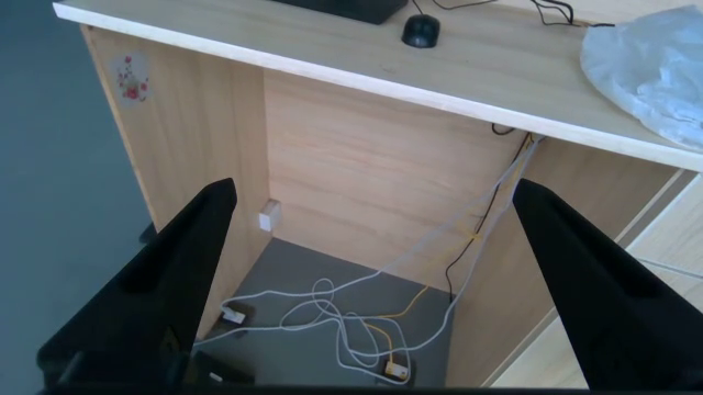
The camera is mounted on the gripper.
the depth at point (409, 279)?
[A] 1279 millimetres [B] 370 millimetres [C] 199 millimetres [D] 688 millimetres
[A]
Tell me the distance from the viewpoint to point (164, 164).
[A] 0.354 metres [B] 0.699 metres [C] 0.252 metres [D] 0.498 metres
[B]
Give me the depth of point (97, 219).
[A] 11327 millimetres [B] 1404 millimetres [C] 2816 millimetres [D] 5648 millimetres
[B]
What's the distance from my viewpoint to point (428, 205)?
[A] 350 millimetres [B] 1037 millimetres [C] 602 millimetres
[B]
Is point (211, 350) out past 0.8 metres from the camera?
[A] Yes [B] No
[A]
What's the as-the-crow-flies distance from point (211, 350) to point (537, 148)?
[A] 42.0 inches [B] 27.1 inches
[A]
